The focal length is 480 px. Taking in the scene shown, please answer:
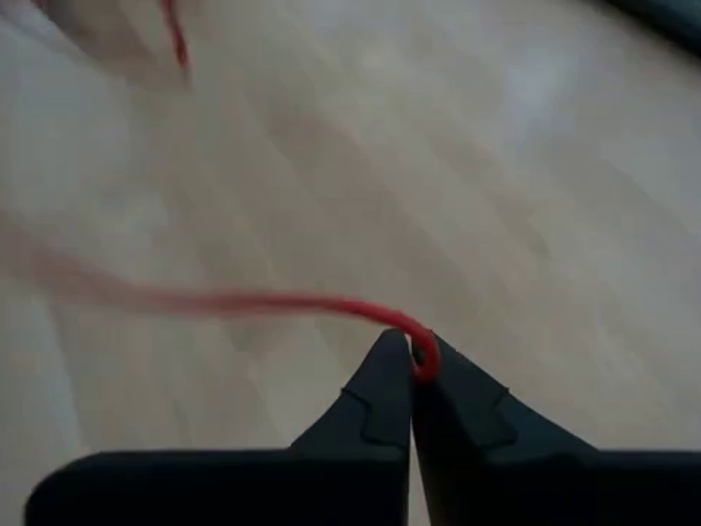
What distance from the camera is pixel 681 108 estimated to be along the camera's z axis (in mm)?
333

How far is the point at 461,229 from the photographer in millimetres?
296

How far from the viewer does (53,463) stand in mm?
244

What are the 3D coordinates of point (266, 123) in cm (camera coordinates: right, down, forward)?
(-6.3, -10.5, 36.5)

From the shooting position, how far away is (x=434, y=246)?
0.291 m

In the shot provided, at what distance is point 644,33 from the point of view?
1.252 feet

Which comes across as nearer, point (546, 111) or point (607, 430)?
point (607, 430)

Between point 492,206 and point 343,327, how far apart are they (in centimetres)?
12.4

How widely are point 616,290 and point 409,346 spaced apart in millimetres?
217

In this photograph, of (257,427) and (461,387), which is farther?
(257,427)

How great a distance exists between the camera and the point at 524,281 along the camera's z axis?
0.892ft

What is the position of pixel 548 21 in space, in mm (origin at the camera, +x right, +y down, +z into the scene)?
(170, -207, 403)

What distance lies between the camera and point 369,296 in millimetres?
278

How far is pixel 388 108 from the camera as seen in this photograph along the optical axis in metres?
0.362

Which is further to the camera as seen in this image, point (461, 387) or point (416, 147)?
point (416, 147)

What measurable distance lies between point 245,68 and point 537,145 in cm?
24.4

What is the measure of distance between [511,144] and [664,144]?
10.3 cm
